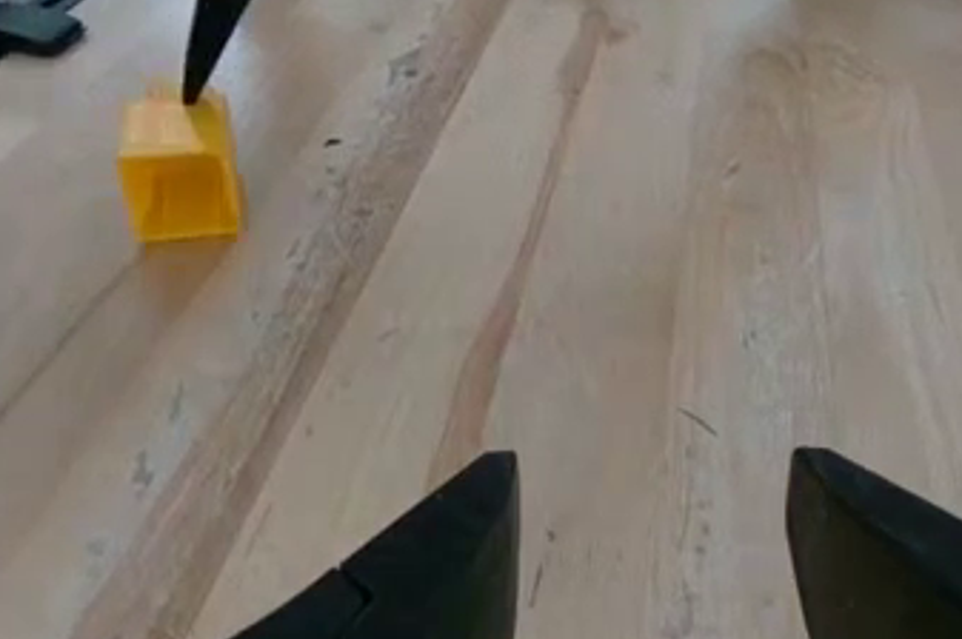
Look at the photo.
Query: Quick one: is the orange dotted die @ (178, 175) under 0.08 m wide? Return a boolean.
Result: true
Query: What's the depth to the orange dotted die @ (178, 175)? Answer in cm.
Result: 27.9 cm
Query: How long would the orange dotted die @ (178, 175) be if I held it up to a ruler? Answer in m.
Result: 0.050 m
